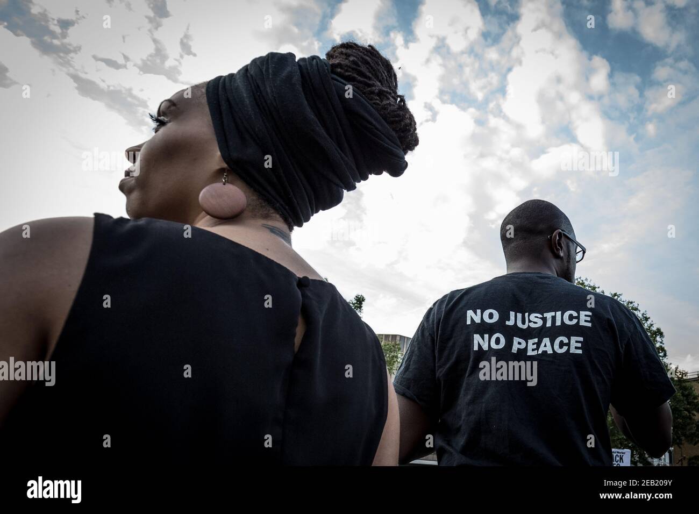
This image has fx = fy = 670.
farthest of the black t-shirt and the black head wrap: The black t-shirt
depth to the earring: 79.1 cm
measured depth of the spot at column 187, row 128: 84.7 cm
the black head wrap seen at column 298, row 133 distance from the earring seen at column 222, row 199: 13.3 cm
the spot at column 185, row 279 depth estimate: 65.7 cm
